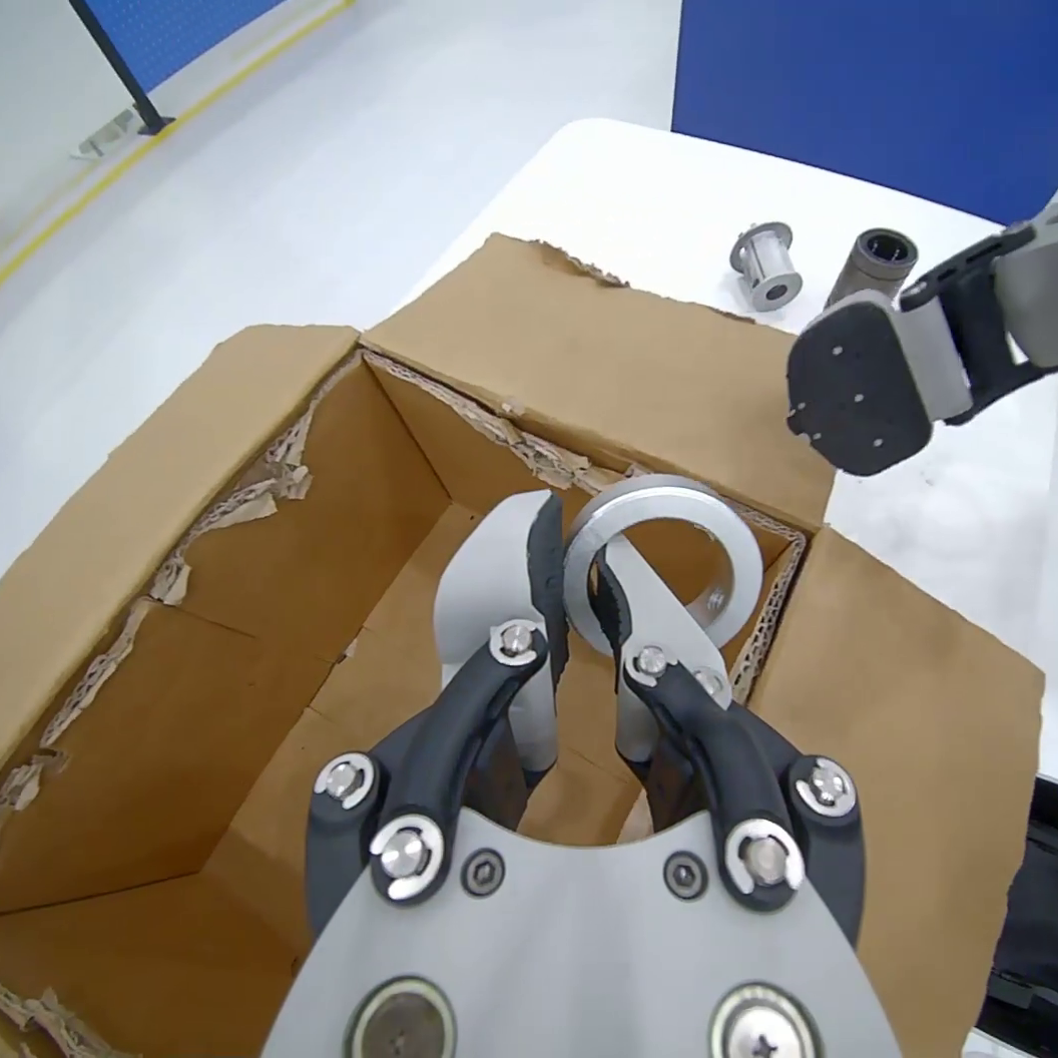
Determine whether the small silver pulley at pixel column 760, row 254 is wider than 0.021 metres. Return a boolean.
True

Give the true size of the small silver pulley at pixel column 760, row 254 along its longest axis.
0.076 metres

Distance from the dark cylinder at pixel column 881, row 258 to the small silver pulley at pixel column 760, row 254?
0.100 metres

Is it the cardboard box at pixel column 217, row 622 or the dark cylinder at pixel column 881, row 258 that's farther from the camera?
The dark cylinder

